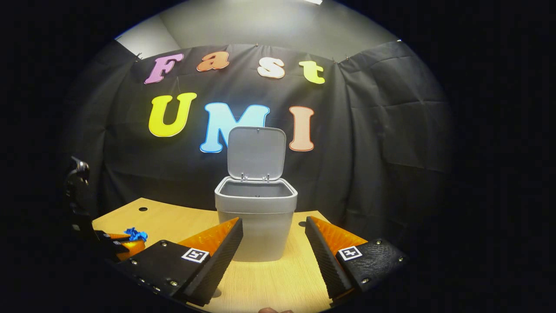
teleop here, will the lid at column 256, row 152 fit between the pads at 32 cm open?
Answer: yes
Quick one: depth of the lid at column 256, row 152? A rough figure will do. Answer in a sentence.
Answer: I'd estimate 45 cm.
